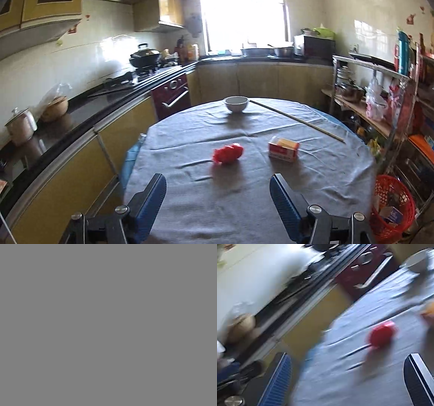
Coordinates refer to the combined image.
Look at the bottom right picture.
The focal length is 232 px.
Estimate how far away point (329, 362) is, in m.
0.662
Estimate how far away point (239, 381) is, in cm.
23.4
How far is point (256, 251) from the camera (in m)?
1.524
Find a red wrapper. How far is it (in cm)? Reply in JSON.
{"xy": [382, 334], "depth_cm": 54.2}
